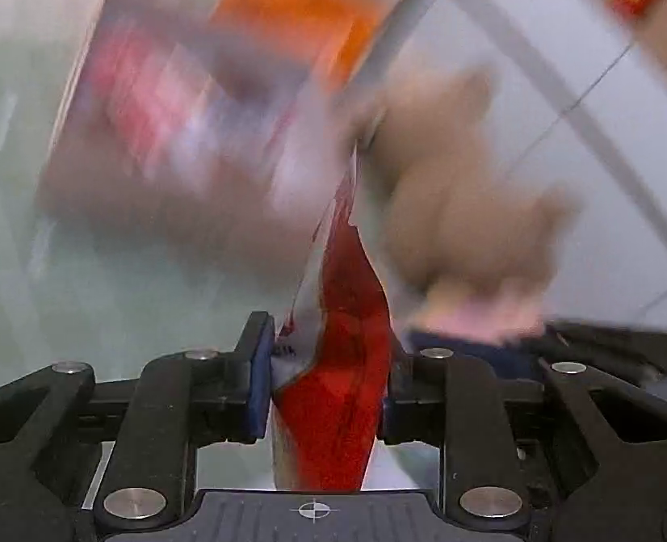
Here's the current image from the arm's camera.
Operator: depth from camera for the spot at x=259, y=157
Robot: About 425 mm
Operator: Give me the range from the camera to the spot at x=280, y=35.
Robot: About 475 mm
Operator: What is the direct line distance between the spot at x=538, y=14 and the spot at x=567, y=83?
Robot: About 160 mm
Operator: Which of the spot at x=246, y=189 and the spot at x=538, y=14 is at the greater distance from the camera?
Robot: The spot at x=538, y=14
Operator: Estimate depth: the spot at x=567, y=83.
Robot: About 1121 mm
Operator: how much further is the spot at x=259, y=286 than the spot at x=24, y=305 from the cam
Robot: About 105 mm
